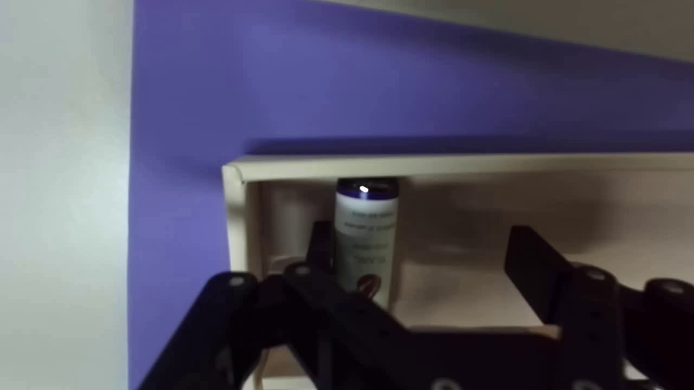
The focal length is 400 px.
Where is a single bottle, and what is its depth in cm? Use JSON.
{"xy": [366, 232], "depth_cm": 14.2}
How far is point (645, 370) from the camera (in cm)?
11.5
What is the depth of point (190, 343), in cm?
8.8
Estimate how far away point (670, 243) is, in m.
0.175
